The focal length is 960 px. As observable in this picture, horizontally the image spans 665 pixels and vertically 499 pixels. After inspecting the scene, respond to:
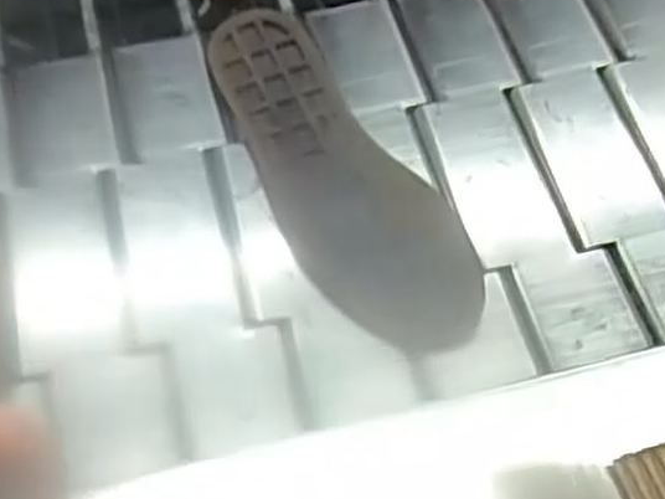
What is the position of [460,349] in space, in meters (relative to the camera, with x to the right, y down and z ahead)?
(0.069, 0.053, 0.513)

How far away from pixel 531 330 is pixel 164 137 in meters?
0.25

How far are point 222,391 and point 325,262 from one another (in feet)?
0.31

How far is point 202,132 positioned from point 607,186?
9.67 inches

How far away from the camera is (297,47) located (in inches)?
24.31

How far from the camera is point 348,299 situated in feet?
1.74

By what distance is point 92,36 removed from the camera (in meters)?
0.65

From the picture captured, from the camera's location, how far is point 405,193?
0.56 metres

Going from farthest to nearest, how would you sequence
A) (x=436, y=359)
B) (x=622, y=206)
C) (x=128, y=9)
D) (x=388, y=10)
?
1. (x=128, y=9)
2. (x=388, y=10)
3. (x=622, y=206)
4. (x=436, y=359)

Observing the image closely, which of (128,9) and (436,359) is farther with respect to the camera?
(128,9)

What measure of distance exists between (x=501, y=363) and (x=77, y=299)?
0.761 feet

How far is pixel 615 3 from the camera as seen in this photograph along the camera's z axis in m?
0.65

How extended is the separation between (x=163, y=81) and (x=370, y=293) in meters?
0.20

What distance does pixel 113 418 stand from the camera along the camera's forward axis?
49.2 cm

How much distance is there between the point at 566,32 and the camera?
2.098ft

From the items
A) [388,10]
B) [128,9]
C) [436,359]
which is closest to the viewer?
[436,359]

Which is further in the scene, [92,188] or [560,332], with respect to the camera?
[92,188]

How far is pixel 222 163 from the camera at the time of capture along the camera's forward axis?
583 millimetres

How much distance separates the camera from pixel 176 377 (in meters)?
0.51

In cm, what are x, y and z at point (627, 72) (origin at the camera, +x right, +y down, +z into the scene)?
(18.9, -11.3, 62.2)

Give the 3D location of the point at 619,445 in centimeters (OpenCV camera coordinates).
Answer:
(13.1, 8.9, 43.6)

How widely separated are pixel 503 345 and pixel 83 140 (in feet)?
0.92
